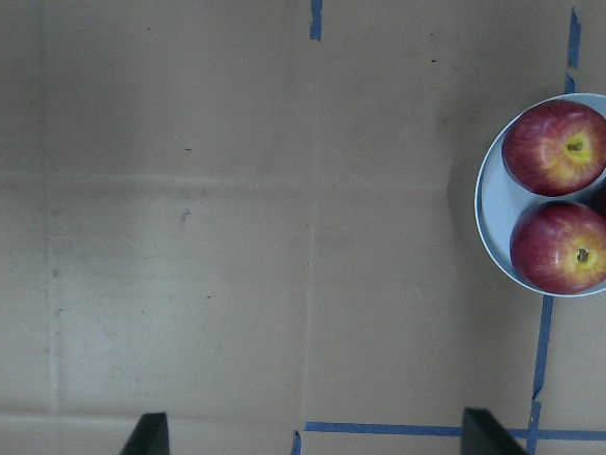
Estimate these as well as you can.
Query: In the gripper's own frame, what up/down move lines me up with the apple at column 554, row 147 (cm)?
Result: up 11.2cm
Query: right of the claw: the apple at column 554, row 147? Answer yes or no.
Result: yes
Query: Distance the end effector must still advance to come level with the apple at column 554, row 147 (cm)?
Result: 23.2cm
